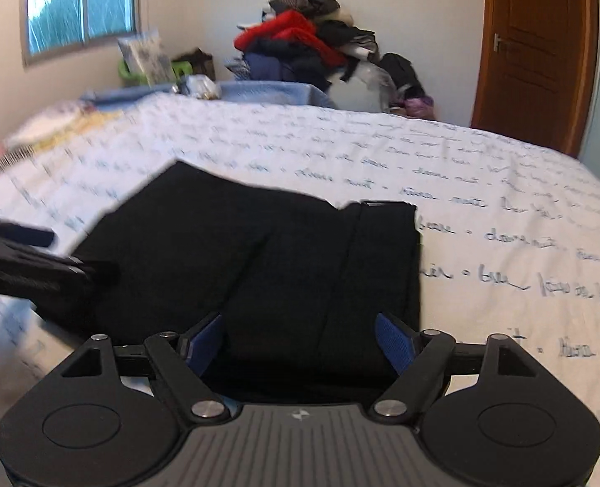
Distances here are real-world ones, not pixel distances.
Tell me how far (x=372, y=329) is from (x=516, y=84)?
2389 millimetres

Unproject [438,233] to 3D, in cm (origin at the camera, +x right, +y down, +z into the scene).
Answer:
(12.1, -0.9, 25.3)

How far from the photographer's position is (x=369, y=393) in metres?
0.13

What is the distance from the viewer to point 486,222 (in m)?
0.27

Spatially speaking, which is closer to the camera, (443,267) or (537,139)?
(443,267)

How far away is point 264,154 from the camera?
40.5 centimetres

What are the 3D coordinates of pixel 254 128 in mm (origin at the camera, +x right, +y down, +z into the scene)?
(-78, -197, 505)

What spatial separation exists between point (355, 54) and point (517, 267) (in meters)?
1.88

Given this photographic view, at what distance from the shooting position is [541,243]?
0.23 m

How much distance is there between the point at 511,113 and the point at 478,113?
0.878 ft

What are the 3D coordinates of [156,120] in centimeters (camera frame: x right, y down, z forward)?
(-32.2, -27.7, 60.5)

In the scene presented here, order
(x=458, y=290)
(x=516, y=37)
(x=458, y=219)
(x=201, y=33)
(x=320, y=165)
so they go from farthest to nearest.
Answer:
(x=201, y=33), (x=516, y=37), (x=320, y=165), (x=458, y=219), (x=458, y=290)

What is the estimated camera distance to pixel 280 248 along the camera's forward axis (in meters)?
0.20

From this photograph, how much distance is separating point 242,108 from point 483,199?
54.0cm

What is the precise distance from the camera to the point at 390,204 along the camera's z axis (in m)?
0.22

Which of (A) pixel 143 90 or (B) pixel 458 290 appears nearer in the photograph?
(B) pixel 458 290

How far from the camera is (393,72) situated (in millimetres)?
1777

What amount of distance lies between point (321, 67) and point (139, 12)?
181.5 cm

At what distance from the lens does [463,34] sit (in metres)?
1.60

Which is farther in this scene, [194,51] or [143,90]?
[194,51]

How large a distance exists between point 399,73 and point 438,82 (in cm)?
36.3

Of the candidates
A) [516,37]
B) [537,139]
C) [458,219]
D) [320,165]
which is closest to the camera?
[458,219]

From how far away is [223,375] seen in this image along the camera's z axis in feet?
0.45
